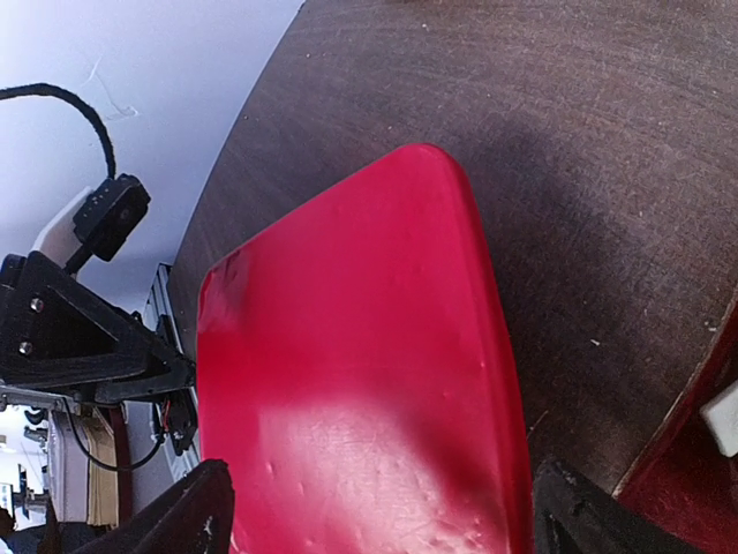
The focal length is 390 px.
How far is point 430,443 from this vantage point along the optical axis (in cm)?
11.0

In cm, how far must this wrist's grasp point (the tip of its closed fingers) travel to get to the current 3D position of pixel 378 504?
3.2

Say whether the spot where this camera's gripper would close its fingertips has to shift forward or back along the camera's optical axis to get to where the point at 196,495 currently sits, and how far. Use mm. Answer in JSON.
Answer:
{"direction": "back", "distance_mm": 19}

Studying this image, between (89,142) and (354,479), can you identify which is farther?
(89,142)

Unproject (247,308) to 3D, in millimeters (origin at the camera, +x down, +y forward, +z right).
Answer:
(17, 193, -65)

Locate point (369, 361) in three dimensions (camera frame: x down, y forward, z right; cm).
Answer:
(3.0, 13.4, -0.2)

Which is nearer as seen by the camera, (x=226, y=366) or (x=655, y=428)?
(x=655, y=428)

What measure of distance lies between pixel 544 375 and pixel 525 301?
0.034 metres

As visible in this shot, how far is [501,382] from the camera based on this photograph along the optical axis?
104 mm

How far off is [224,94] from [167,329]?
1.106 feet

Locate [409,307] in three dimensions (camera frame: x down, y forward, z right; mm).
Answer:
(11, 128, 12)

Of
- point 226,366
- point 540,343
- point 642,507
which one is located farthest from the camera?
point 226,366

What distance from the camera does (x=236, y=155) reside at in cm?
43.2

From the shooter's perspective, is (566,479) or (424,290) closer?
(566,479)

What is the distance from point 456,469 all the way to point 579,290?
9.2 centimetres

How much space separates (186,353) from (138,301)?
0.830ft

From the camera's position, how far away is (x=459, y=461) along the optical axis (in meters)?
0.103

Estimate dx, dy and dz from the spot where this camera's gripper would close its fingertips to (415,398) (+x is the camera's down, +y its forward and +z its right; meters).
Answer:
(-0.016, 0.026, 0.011)

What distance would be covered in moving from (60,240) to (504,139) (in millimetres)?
263

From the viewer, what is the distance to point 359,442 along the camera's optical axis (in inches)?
5.00

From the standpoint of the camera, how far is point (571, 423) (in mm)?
139

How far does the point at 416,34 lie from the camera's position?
0.254m

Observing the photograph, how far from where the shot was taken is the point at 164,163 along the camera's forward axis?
49.7 cm

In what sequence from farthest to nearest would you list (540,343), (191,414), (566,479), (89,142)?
(89,142), (191,414), (540,343), (566,479)

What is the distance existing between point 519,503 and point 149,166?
58.4 cm

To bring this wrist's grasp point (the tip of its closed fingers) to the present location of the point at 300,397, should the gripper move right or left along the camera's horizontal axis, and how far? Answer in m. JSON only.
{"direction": "left", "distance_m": 0.032}

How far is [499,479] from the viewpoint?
0.094 meters
